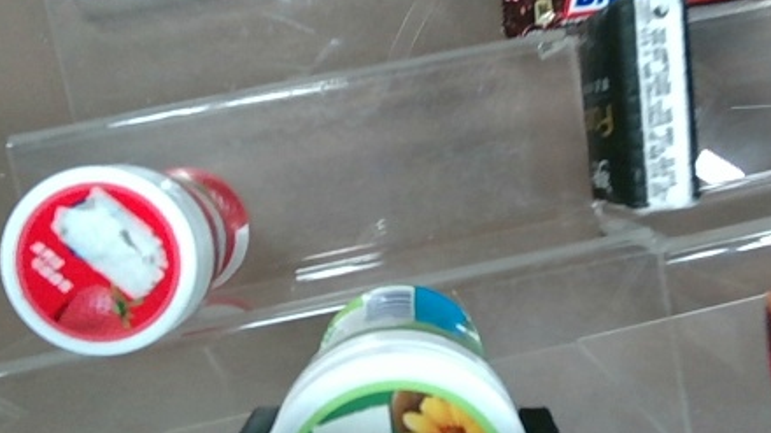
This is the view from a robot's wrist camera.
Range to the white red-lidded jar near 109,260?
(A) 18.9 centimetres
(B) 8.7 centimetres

(A)

